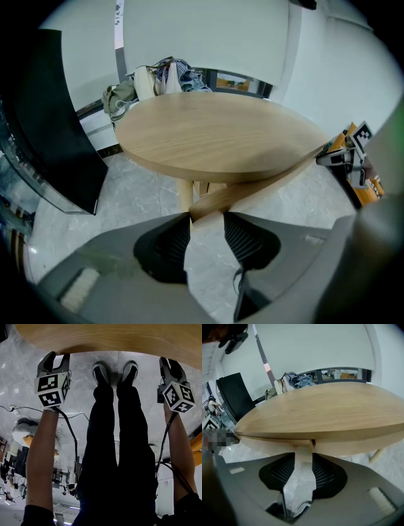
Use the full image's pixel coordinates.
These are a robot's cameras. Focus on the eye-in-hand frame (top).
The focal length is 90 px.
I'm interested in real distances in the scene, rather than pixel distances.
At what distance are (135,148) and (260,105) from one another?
0.350 meters

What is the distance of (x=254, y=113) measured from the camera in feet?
0.591

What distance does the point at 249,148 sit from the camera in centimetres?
8.7

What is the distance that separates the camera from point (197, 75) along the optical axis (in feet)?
2.257

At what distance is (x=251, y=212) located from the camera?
17.76 inches

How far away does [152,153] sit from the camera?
0.248ft

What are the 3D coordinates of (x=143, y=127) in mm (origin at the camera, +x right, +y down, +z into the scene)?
(-85, -51, 115)

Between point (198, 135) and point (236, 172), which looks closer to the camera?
point (236, 172)

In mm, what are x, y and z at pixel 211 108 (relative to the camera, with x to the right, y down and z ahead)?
(16, -115, 182)

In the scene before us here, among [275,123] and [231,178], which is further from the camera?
[275,123]

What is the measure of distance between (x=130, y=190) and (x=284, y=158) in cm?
70.4

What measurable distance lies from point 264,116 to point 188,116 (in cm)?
17.4

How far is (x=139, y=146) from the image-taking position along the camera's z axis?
8.2cm

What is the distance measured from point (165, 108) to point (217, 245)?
52.9 cm

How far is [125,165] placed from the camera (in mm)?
629

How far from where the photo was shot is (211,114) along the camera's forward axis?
154 millimetres

